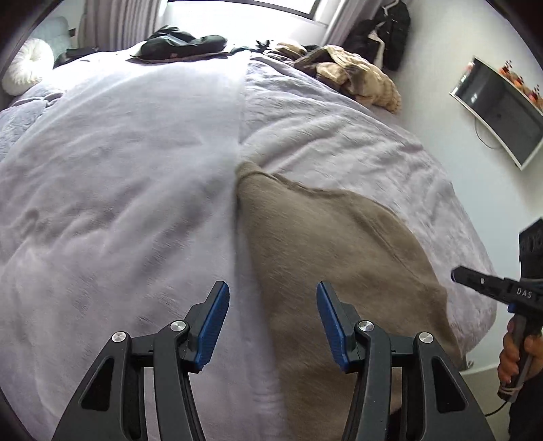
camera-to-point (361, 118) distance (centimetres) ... 51.0
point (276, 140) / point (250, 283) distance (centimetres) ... 26.3
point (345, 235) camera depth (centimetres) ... 23.1
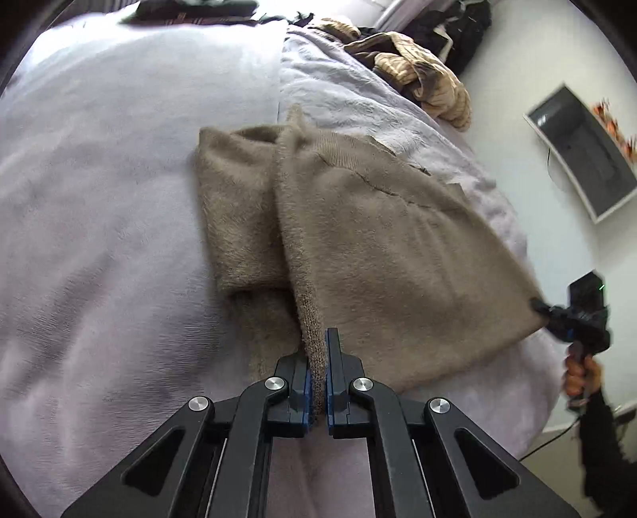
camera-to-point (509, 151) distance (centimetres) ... 105.0
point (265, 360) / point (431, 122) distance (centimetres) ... 61.0
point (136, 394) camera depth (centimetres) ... 9.1
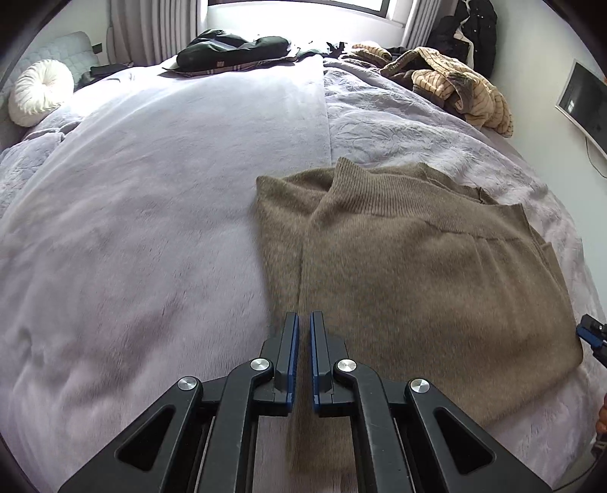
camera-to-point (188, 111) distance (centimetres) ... 27.1
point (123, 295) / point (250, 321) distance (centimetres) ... 10.2
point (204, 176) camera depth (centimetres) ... 21.1
